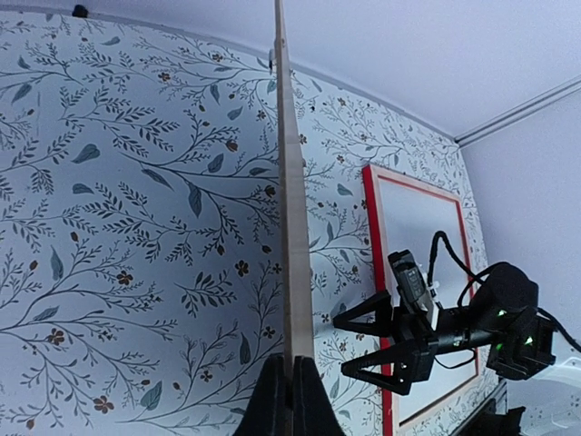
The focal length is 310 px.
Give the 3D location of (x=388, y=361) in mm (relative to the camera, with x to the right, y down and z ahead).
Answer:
(101, 150, 278)

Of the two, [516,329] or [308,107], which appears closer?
[516,329]

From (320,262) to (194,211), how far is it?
0.174 meters

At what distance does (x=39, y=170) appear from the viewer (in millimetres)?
237

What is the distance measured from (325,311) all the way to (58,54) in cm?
46.8

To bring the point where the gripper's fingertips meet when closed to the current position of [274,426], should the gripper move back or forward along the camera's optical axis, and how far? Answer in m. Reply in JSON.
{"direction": "back", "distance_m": 0.035}

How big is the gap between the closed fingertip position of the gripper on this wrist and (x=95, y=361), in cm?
23.4

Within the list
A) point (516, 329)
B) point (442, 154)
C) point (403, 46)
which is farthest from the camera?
point (442, 154)

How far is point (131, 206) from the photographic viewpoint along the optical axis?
0.284m

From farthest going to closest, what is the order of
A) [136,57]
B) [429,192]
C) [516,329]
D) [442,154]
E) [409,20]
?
[442,154] > [429,192] > [409,20] > [136,57] > [516,329]

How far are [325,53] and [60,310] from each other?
52.3cm

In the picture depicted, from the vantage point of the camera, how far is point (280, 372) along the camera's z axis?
0.081 metres

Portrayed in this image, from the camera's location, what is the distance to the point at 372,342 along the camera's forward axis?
41.0 centimetres

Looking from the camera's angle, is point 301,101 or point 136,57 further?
point 301,101

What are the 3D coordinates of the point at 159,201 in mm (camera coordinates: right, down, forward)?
(-134, -13, 303)

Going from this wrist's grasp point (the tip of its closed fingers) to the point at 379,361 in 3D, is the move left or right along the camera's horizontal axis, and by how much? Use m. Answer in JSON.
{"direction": "right", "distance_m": 0.093}

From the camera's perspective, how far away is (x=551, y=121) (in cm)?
60.7

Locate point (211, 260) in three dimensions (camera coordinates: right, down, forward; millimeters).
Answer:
(-81, 49, 317)

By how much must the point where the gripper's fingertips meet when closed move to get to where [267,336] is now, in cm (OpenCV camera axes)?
(-2.3, 8.5, 23.3)

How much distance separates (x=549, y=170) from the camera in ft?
2.027

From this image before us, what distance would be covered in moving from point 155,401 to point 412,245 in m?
0.465

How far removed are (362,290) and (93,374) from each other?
355 mm

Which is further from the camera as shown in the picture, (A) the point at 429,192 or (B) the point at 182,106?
(A) the point at 429,192

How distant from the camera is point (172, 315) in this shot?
0.277m

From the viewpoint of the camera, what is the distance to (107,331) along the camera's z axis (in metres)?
0.239

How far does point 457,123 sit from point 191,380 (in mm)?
856

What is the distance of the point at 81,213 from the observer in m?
0.255
